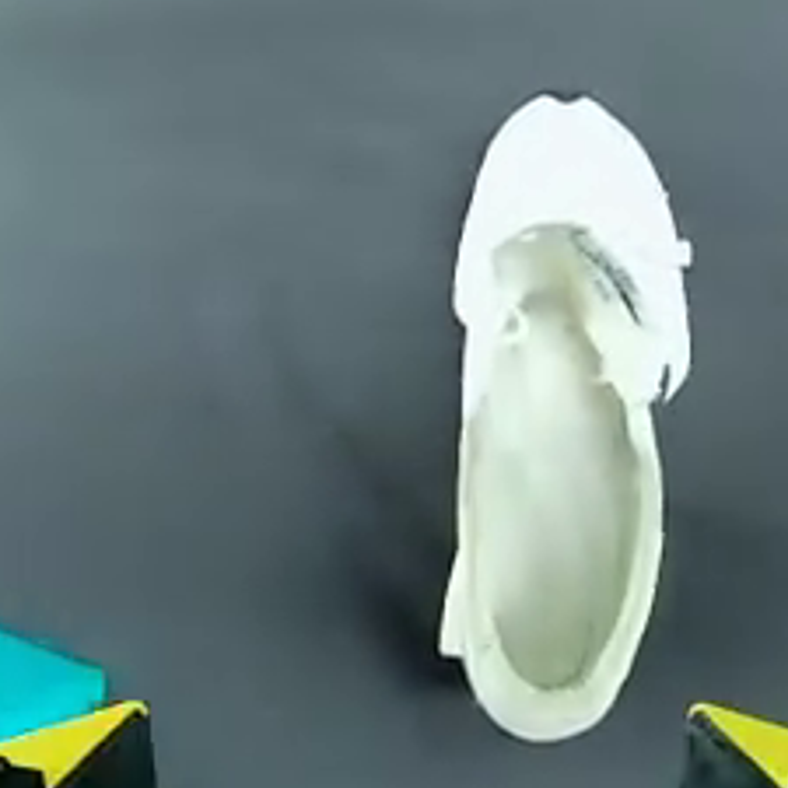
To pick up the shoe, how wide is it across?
Roughly 0.070 meters.
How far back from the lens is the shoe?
Roughly 0.266 meters.
